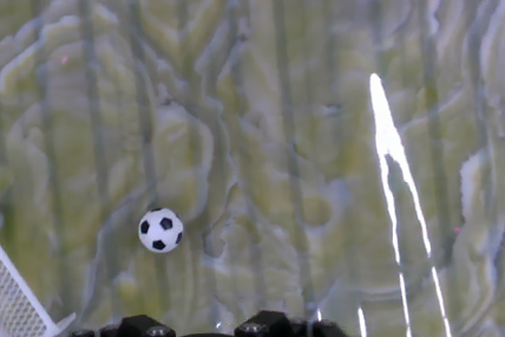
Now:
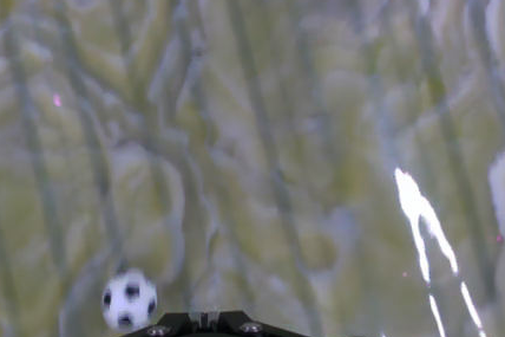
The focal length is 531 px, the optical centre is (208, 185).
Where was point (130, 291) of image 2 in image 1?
[164, 223]
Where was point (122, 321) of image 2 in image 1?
[155, 245]
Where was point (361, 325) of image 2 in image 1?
[342, 272]
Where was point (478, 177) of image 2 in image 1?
[452, 172]
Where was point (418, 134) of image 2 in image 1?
[410, 130]
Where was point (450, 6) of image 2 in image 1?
[451, 29]
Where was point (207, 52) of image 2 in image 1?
[249, 38]
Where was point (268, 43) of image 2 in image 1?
[300, 36]
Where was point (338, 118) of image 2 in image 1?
[348, 108]
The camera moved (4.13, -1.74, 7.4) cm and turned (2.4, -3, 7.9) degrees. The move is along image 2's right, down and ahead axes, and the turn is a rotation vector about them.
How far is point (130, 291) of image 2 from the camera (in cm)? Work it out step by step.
Match in image 1: (164, 223)
Lens distortion: small
Corrected for the turn = (164, 223) rotated by (-2.4, 3, -7.9) degrees = (199, 249)
Shift in x = 199 − 130 = 69 px
Pixels from centre = 199 − 208 = -9 px
Depth = (focal length × move right − pixels from centre × move ahead) / shift = (531 × 4.13 − (-9) × 7.4) / 69 = (2193.03 − (-66.6)) / 69 = 2259.63 / 69 = 32.7 cm
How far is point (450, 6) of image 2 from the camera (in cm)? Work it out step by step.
Match in image 1: (451, 29)
Lens distortion: small
Corrected for the turn = (451, 29) rotated by (-2.4, 3, -7.9) degrees = (459, 15)
Shift in x = 459 − 450 = 9 px, too small to triangulate
Depth ≈ 36.7 cm
